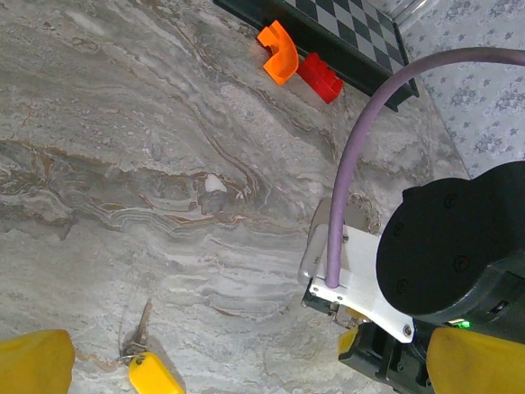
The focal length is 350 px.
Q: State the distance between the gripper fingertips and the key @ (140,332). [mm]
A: 164
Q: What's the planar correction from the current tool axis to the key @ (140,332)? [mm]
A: left by 71 and down by 99
